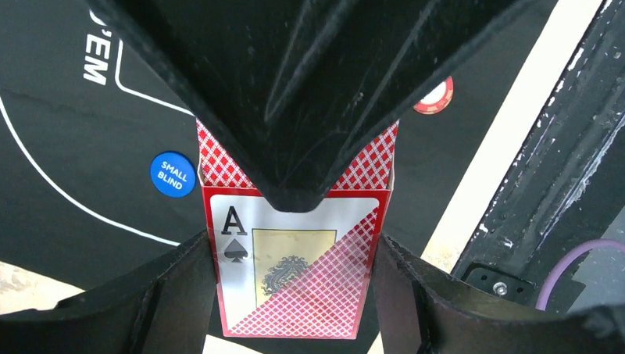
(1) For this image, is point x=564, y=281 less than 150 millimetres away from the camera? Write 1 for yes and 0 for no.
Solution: 0
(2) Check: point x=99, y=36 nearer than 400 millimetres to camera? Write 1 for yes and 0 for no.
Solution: 1
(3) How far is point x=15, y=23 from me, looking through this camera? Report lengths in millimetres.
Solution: 313 millimetres
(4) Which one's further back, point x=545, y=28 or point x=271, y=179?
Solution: Point x=545, y=28
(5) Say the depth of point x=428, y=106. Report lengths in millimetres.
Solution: 295 millimetres
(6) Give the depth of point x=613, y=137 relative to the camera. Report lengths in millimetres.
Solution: 290 millimetres
